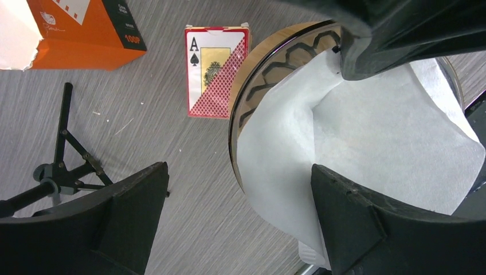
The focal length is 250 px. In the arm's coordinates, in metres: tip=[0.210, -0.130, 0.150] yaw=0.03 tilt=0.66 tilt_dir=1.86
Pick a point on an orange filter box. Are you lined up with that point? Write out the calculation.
Orange filter box: pixel (61, 34)
Spot straight below the gripper: (263, 126)
Error right in the picture ≈ -0.131 m
Error up in the picture ≈ 0.083 m
Picture right, in the arm's axes = (cos(yaw), sin(yaw)) = (cos(0.03), sin(0.03)) = (1.000, 0.030)
Picture up, in the arm's axes = (-sin(yaw), cos(yaw)) = (-0.030, 1.000)
Move = error right × picture right + error up × picture up = -0.131 × (1.000, 0.030) + 0.083 × (-0.030, 1.000) = (-0.133, 0.079) m
Target = tip + move = (0.210, -0.130) + (-0.133, 0.079) = (0.077, -0.051) m
Distance to move = √((-0.133)² + 0.079²) = 0.155 m
Lined up (within 0.02 m)? 0.155 ≥ 0.02, so no
